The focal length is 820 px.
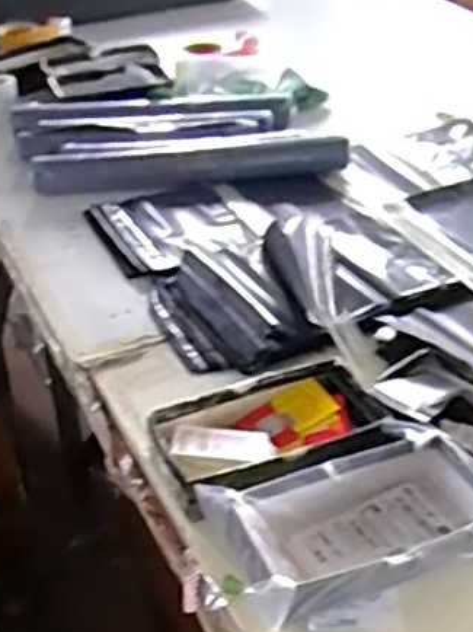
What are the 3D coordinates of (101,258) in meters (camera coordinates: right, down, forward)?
(-0.182, -0.076, 1.105)

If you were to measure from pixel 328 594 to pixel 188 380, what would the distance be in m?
0.328

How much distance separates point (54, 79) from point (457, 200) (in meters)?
0.715

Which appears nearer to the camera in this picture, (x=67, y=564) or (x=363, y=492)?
(x=363, y=492)

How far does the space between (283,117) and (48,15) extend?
1.823 ft

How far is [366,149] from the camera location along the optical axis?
1.267 meters

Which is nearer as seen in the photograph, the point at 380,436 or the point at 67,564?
the point at 380,436

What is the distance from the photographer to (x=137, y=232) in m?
1.139

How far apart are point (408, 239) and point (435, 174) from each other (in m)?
0.176

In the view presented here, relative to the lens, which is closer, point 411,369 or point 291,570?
point 291,570

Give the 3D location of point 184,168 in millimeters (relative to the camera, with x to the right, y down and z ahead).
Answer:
(-79, -209, 1222)

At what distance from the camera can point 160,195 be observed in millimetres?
1203

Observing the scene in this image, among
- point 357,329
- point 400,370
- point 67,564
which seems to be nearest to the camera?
point 400,370

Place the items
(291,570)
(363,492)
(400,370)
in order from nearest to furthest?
(291,570) < (363,492) < (400,370)

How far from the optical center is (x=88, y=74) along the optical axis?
4.785 feet

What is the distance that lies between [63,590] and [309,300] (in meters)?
0.982

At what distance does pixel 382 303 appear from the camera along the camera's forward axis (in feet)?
3.218

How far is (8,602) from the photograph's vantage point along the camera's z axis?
59.38 inches

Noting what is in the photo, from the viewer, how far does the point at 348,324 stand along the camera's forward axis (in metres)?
0.954

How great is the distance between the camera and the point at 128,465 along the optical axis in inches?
32.23

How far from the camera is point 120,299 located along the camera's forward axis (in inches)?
40.17

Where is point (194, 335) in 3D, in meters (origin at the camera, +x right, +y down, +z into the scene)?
(-0.050, 0.024, 0.968)

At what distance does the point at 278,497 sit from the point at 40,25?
118.3cm
